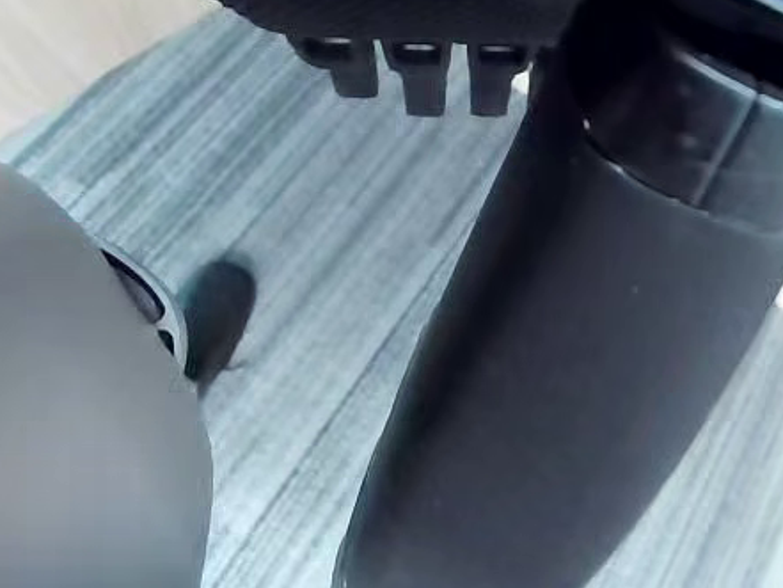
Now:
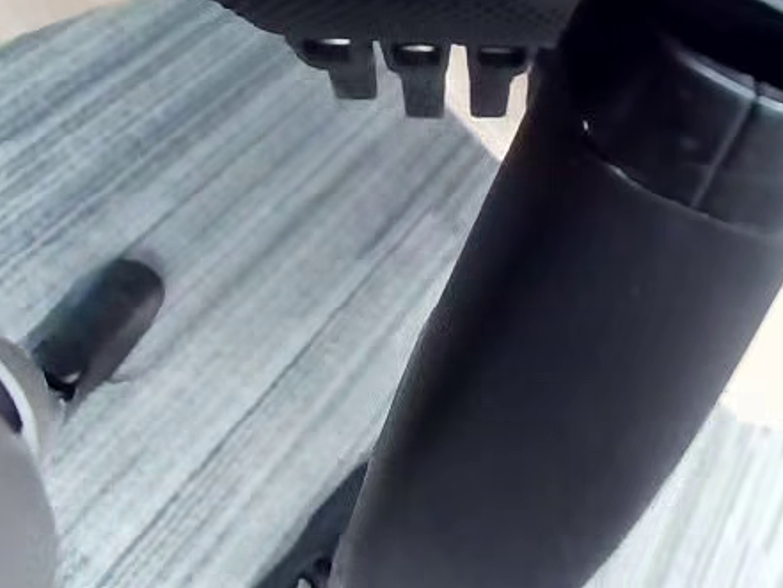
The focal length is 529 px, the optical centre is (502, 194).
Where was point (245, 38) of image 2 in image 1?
hidden
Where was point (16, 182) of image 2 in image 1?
[123, 206]
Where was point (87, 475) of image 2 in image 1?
[218, 456]
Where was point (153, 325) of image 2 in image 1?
[254, 320]
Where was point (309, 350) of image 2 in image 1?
[396, 334]
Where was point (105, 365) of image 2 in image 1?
[218, 357]
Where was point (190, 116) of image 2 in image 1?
[262, 126]
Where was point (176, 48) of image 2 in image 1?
[240, 63]
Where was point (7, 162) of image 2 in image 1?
[112, 190]
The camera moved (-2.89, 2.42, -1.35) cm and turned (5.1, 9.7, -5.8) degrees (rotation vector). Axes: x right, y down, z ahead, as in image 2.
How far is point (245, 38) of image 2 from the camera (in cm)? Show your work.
Match in image 1: hidden, so can't triangulate
Depth ≈ 57.0 cm
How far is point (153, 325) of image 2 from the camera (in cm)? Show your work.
Match in image 1: (254, 320)
Lens distortion: small
With the camera's turn undone = (254, 320) rotated by (-5.1, -9.7, 5.8) degrees = (110, 353)
Shift in x = 110 - 153 = -43 px
Pixels from centre = 110 - 502 = -392 px
Depth = (focal length · move right - pixels from centre · move ahead) / shift = (529 · (-2.89) - (-392) · (-1.35)) / (-43) = (-1528.81 - 529.2) / (-43) = -2058.01 / (-43) = 47.9 cm
